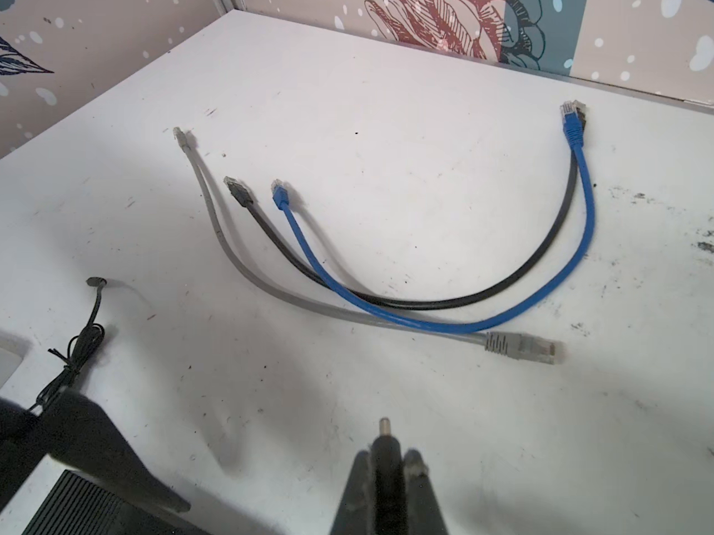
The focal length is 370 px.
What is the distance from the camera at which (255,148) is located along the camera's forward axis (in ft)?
1.430

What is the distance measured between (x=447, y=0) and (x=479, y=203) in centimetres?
29.5

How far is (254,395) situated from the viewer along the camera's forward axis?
27.1 cm

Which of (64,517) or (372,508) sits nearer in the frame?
(372,508)

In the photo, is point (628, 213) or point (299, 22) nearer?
point (628, 213)

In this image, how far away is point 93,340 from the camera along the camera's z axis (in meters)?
0.321

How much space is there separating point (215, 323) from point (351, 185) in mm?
166

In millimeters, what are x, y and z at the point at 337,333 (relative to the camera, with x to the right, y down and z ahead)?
(-13, 45, 280)

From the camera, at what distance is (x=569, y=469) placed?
0.653 feet

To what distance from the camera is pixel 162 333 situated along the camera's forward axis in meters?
0.321

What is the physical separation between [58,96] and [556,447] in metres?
0.801

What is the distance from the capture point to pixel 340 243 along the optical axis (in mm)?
328

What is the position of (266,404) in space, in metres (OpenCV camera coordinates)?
(-0.060, 0.087, 0.264)

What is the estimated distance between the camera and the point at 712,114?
304 mm

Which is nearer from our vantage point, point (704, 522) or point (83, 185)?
point (704, 522)

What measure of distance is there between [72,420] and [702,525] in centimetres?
29.0

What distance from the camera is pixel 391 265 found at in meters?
0.301
